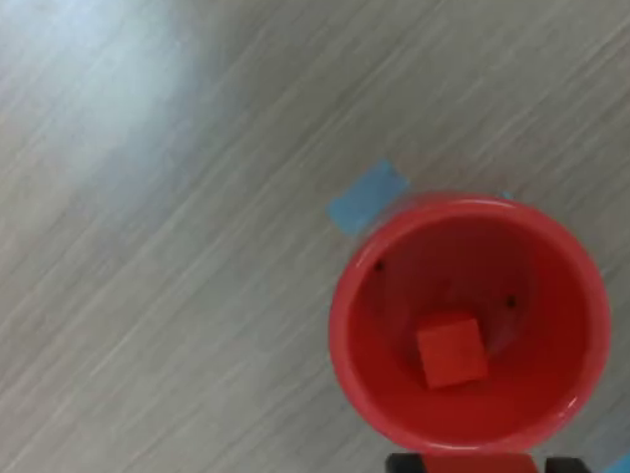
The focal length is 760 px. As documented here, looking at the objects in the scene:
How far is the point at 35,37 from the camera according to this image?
31.9 cm

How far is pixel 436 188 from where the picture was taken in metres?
0.32

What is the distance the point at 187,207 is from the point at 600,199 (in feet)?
0.58

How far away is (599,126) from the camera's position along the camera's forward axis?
31.6cm

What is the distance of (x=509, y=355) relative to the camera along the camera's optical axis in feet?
1.04

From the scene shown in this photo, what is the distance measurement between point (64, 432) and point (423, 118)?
21.5 centimetres

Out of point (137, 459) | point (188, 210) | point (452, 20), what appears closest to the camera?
point (452, 20)

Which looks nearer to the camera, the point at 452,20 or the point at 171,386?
the point at 452,20

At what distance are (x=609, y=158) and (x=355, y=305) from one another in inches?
4.92

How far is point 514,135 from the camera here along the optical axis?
318 millimetres

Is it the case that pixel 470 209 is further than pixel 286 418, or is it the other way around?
pixel 286 418

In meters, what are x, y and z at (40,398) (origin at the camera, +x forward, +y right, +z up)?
(0.350, -0.124, -0.074)

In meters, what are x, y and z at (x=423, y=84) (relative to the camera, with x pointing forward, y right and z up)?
(0.316, 0.045, 0.063)

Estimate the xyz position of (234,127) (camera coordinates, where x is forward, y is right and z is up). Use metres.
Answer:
(0.322, -0.034, 0.046)

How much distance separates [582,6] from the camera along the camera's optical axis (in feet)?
1.01

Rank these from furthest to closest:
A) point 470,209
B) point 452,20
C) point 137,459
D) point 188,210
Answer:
point 137,459
point 188,210
point 452,20
point 470,209

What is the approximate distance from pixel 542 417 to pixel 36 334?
0.718 ft

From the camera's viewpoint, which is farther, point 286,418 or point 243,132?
point 286,418

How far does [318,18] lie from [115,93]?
0.296ft

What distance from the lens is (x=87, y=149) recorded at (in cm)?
32.7

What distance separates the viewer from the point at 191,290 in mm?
338

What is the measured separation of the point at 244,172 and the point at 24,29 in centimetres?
10.6

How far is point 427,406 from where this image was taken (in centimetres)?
29.3
